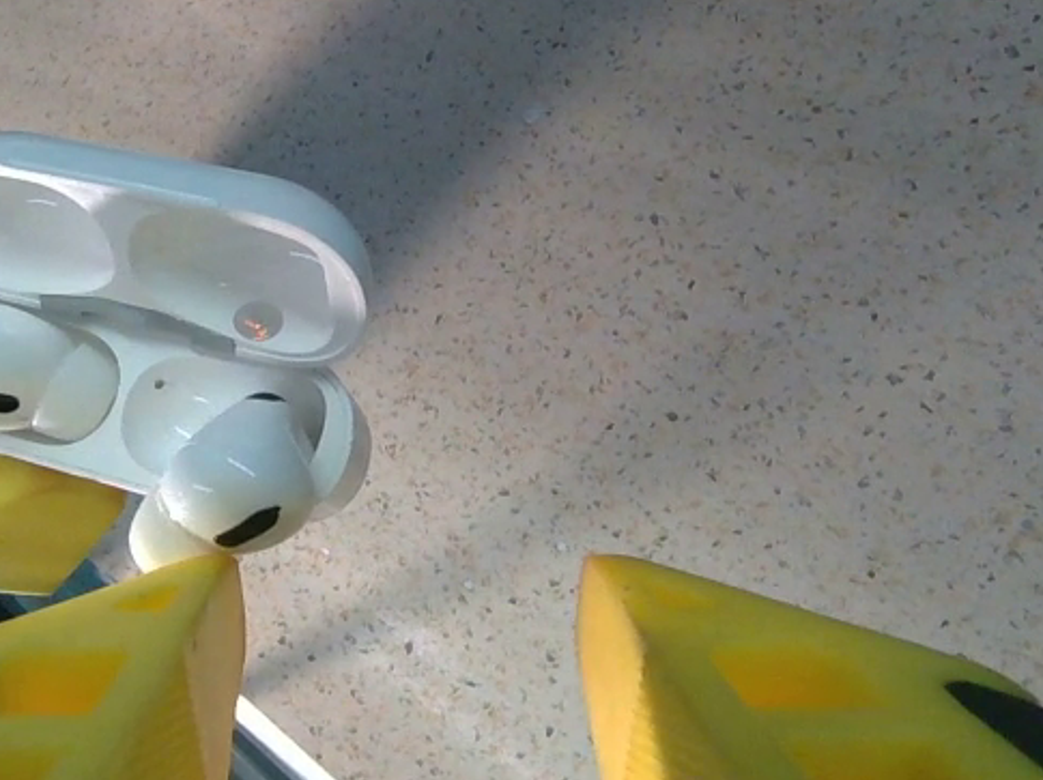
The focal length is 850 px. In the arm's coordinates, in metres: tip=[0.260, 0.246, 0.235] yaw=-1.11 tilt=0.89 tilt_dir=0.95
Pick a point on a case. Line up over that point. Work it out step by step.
Case: at (136, 342)
Spot straight below the gripper: (745, 562)
Offset right in the picture ≈ -0.032 m
Offset up in the picture ≈ 0.030 m
Picture right, in the arm's axes = (cos(yaw), sin(yaw)) = (cos(-1.11), sin(-1.11)) = (0.445, -0.896)
Picture up, in the arm's axes = (-sin(yaw), cos(yaw)) = (0.896, 0.445)
Move = offset right × picture right + offset up × picture up = -0.032 × (0.445, -0.896) + 0.030 × (0.896, 0.445) = (0.013, 0.042) m
Target = tip + move = (0.260, 0.246) + (0.013, 0.042) = (0.273, 0.288) m
Length of the move = √(0.013² + 0.042²) = 0.044 m
Lined up before moving (within 0.02 m)? 0.044 ≥ 0.02, so no
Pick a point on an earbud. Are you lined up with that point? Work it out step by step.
Earbud: at (229, 488)
Spot straight below the gripper: (745, 562)
Offset right in the picture ≈ -0.015 m
Offset up in the picture ≈ 0.011 m
Picture right, in the arm's axes = (cos(yaw), sin(yaw)) = (cos(-1.11), sin(-1.11)) = (0.445, -0.896)
Picture up, in the arm's axes = (-sin(yaw), cos(yaw)) = (0.896, 0.445)
Move = offset right × picture right + offset up × picture up = -0.015 × (0.445, -0.896) + 0.011 × (0.896, 0.445) = (0.003, 0.018) m
Target = tip + move = (0.260, 0.246) + (0.003, 0.018) = (0.263, 0.264) m
Length of the move = √(0.003² + 0.018²) = 0.018 m
Lined up (within 0.02 m)? 0.018 < 0.02, so yes
